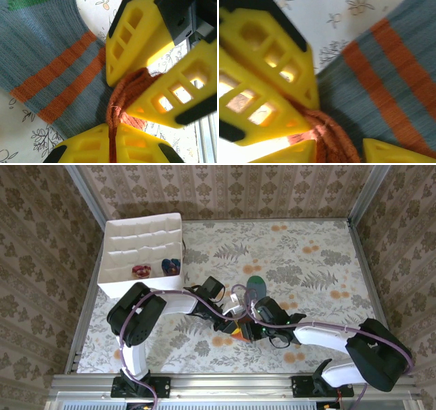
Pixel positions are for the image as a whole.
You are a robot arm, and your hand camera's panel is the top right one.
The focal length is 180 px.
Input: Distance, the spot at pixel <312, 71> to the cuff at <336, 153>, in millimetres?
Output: They're about 42 millimetres apart.
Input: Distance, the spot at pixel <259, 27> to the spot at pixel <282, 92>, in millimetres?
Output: They're about 30 millimetres apart.
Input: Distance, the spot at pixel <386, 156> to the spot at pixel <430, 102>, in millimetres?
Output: They're about 34 millimetres apart.
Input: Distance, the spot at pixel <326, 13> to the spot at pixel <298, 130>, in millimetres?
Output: They're about 78 millimetres apart.
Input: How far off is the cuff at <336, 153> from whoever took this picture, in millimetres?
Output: 89 millimetres, roughly.
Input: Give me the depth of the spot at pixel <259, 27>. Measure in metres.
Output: It's about 0.077 metres away.
